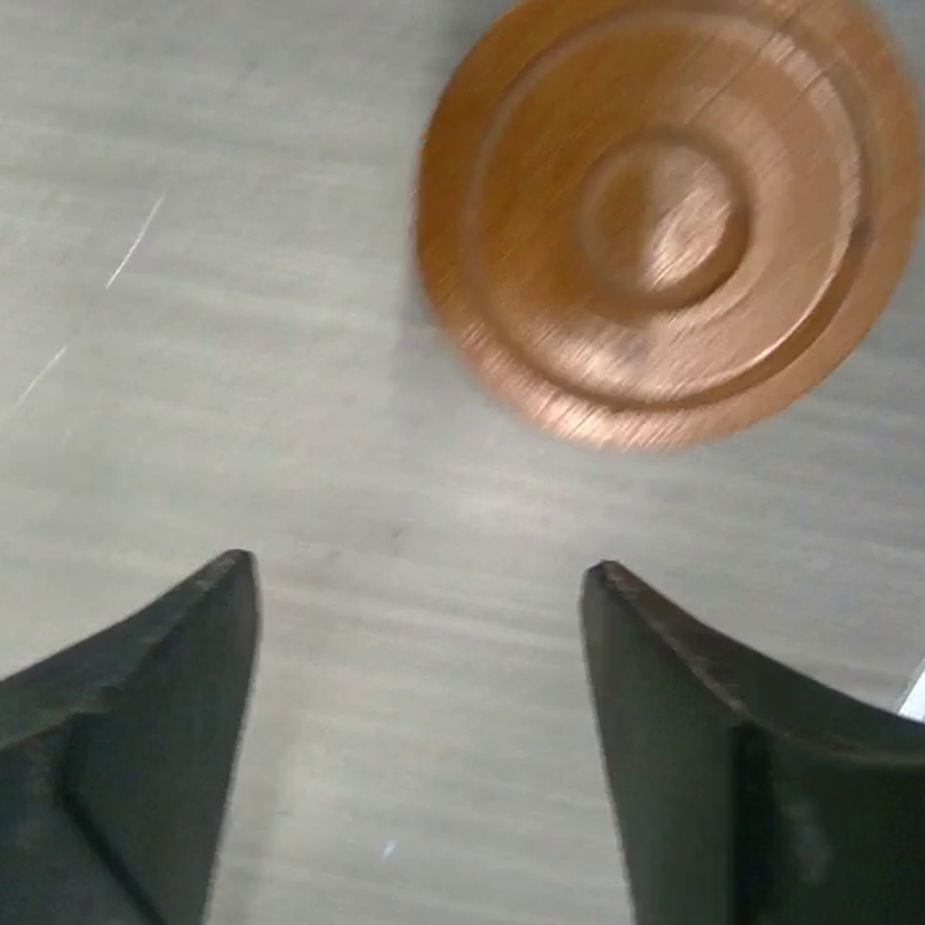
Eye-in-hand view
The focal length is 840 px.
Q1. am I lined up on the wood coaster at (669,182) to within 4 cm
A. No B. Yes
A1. A

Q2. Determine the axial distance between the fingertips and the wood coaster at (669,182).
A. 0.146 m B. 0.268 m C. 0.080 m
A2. C

